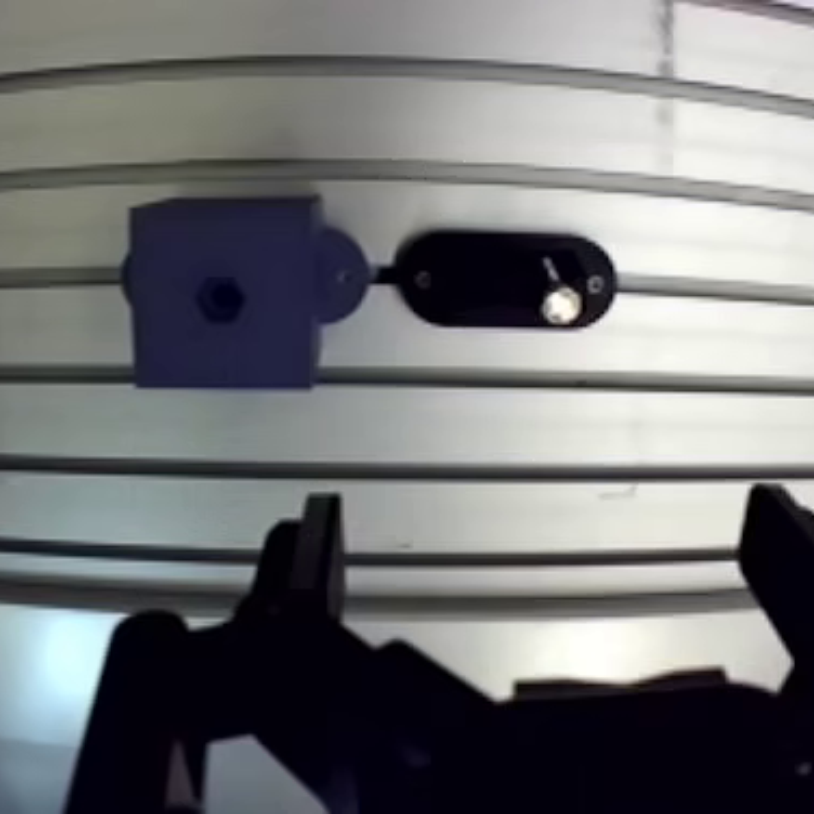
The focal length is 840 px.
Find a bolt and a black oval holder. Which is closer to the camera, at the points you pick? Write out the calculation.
Bolt: pixel (563, 302), depth: about 34.8 cm
Black oval holder: pixel (505, 278), depth: about 38.6 cm
Depths: 34.8 < 38.6
Closer to the camera: bolt
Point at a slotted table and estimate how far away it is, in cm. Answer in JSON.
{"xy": [613, 434], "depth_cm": 42.3}
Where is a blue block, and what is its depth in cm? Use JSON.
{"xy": [224, 293], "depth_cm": 33.2}
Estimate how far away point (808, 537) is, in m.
0.14
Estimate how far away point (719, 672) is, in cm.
46.2
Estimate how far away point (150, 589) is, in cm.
44.2
